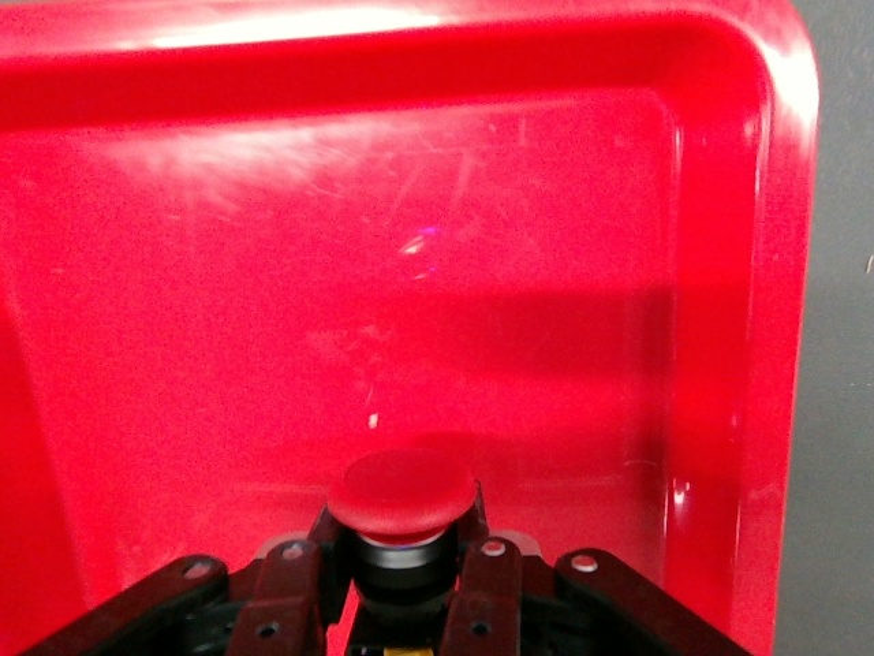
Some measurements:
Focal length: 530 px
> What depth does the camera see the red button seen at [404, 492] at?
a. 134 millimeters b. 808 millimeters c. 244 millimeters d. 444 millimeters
a
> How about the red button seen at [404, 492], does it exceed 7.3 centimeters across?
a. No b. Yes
a
